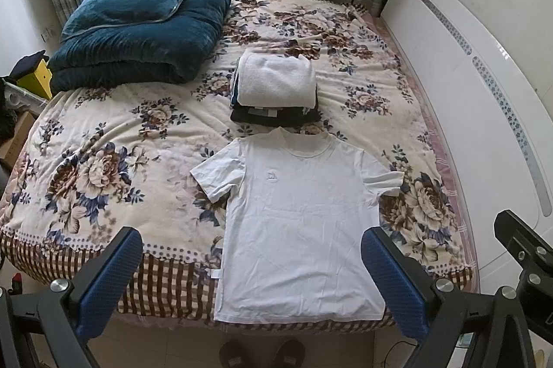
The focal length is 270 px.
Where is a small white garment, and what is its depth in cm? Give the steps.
Position in the image: (269, 80)
Edge pixels: (236, 77), (315, 82)
Size in the image = √((315 - 236)² + (82 - 77)²) = 79 px
Actual size ≈ 26.4 cm
Distance = focal length · actual size / size in the image = 270 · 26.4 / 79 = 90.2 cm
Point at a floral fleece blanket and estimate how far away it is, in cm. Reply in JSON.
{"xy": [107, 160], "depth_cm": 82.5}
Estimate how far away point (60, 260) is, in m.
0.601
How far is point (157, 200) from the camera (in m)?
0.756
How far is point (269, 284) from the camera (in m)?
0.626
